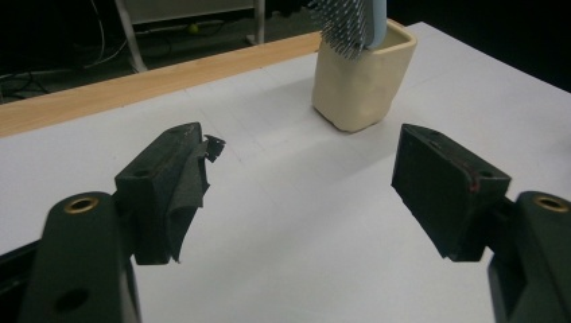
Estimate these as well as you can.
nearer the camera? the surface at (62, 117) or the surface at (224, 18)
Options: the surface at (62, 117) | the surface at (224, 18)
the surface at (62, 117)
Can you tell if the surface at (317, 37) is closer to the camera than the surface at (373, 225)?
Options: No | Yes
No
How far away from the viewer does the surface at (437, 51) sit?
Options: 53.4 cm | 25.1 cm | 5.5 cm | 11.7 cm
53.4 cm
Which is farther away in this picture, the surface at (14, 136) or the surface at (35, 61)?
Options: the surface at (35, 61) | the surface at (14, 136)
the surface at (35, 61)
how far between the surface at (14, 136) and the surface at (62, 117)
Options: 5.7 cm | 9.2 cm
5.7 cm
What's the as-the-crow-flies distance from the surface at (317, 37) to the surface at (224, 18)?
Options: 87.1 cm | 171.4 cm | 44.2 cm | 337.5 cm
171.4 cm
